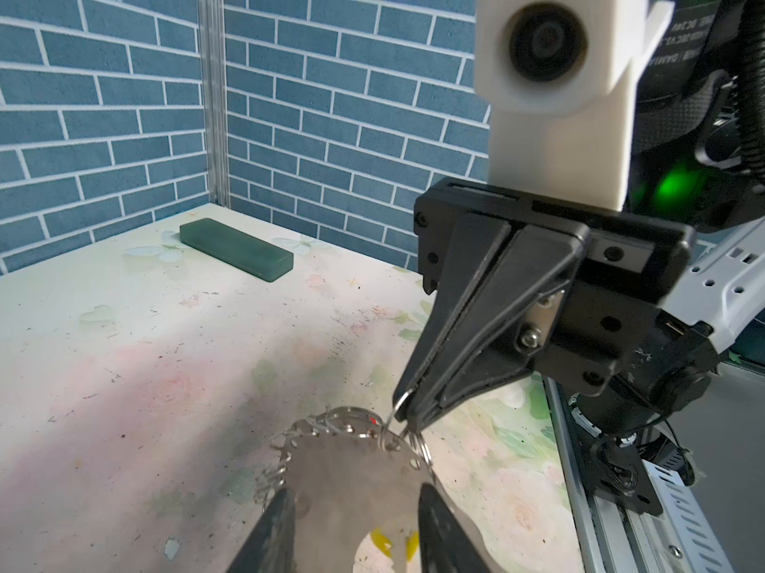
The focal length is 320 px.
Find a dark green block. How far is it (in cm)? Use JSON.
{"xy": [239, 249], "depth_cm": 53.2}
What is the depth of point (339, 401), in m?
0.356
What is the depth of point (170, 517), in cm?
24.3
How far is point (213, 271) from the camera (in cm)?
51.1
